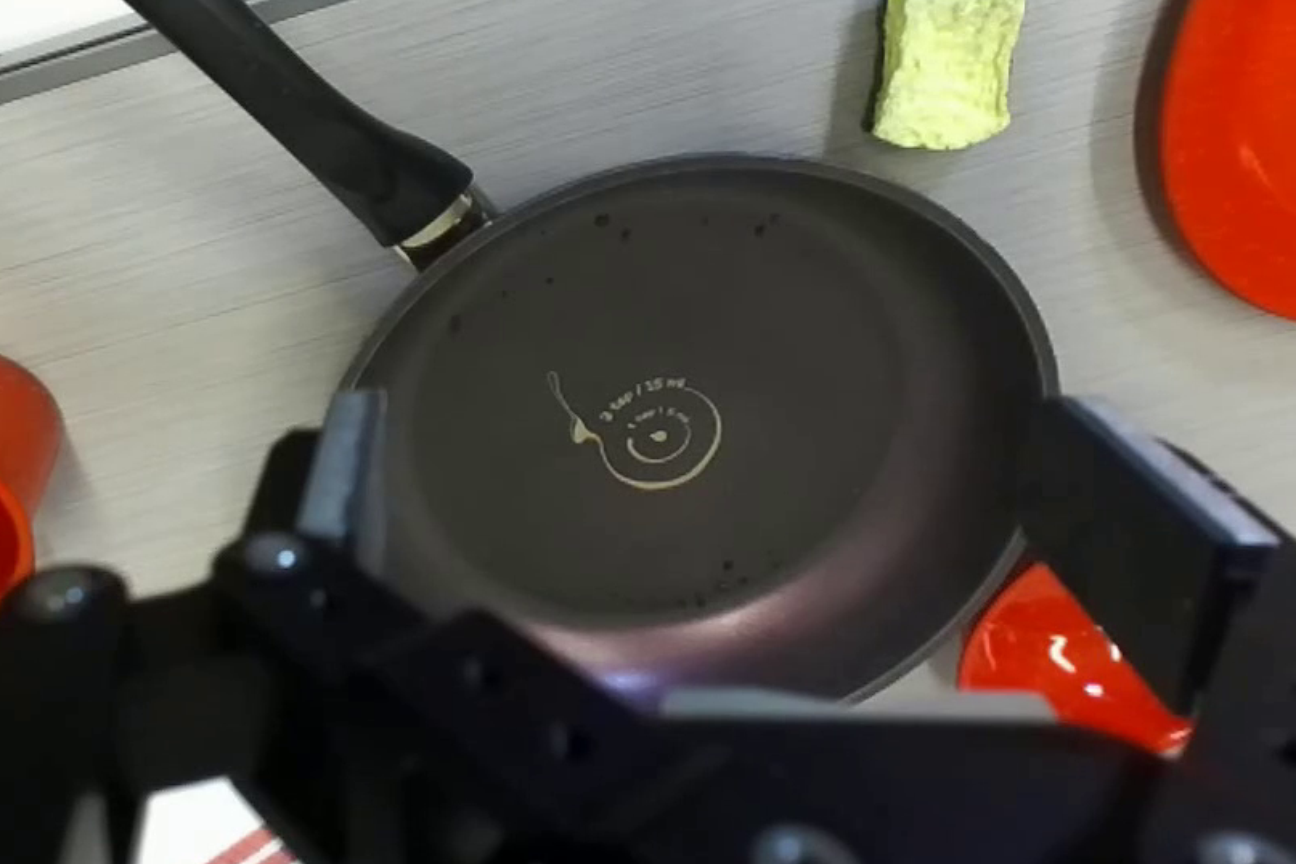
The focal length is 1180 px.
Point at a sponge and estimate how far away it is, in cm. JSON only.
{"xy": [951, 24], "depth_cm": 44.6}
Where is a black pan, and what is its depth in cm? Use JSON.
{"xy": [709, 365], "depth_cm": 52.4}
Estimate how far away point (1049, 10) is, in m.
0.46
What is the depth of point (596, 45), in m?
0.46
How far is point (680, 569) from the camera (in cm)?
57.8
